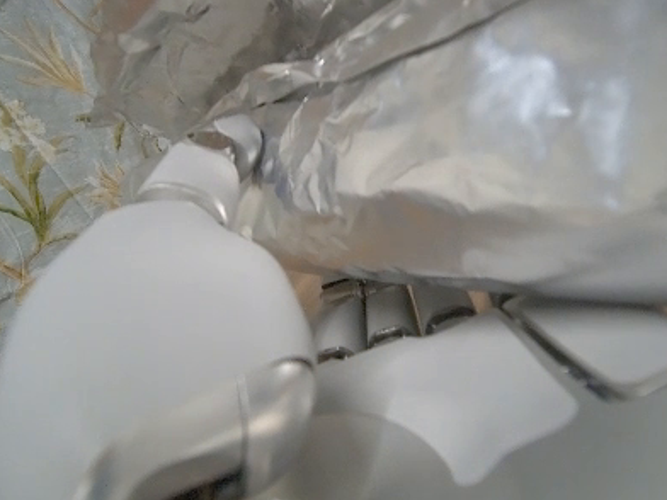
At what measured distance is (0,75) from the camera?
434mm

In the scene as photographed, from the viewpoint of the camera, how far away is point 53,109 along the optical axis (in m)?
0.471

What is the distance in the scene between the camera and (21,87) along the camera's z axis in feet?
1.469

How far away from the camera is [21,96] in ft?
1.457

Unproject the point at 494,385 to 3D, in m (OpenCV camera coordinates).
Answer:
(0.025, 0.019, 0.059)

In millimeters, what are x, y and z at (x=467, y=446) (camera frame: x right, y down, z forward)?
(19, 25, 52)

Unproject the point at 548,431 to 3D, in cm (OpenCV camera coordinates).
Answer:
(2.9, 2.3, 5.1)

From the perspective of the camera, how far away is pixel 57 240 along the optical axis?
42.3 centimetres

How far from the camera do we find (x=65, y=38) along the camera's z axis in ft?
1.734

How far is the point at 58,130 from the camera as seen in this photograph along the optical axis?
0.469 meters

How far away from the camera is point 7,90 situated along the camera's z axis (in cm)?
43.4

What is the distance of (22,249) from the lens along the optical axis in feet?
1.288
